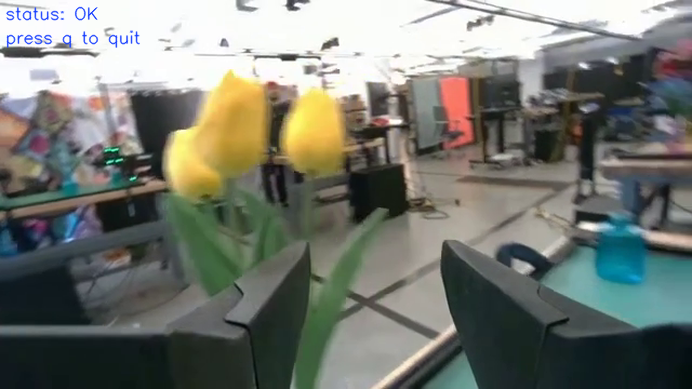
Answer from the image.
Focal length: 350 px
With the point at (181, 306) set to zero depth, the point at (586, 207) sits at -0.4 meters.
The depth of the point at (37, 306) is 2.0 meters.
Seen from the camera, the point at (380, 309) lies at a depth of 2.1 meters.
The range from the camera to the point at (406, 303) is 2.2 meters.
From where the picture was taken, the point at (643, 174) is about 1.4 meters away.
